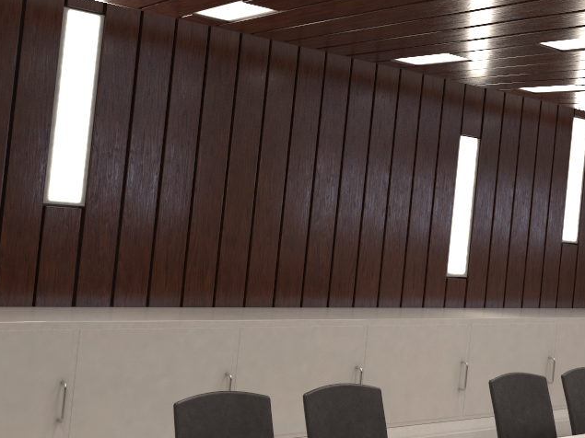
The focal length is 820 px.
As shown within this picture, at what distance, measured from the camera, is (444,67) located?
482cm

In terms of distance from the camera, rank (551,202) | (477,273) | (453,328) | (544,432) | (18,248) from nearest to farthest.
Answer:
(544,432)
(18,248)
(453,328)
(477,273)
(551,202)

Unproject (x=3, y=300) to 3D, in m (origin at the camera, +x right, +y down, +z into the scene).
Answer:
(-1.50, 0.42, 4.23)

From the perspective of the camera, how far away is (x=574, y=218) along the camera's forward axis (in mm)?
6971

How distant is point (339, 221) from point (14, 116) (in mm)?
2253

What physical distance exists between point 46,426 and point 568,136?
480 centimetres

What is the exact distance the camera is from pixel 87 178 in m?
4.45

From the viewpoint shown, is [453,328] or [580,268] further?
[580,268]

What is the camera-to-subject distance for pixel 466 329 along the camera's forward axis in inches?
223

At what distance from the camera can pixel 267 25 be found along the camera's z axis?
13.4 ft

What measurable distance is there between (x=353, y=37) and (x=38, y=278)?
208 cm

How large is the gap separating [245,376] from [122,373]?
76 cm

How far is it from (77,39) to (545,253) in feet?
13.9

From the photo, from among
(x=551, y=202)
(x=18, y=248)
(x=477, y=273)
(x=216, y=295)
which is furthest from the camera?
(x=551, y=202)

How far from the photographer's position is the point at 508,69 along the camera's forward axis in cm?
468

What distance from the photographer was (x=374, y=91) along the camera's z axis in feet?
18.3

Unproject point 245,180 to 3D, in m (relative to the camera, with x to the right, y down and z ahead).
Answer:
(-0.29, -0.24, 5.03)

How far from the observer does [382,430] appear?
3.17m

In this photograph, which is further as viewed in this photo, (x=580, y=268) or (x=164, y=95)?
(x=580, y=268)

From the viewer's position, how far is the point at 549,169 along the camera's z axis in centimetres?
671

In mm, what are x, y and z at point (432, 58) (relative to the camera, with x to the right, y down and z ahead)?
(794, -912, 4606)

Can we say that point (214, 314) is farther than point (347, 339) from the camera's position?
No

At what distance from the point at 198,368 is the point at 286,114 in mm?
1692
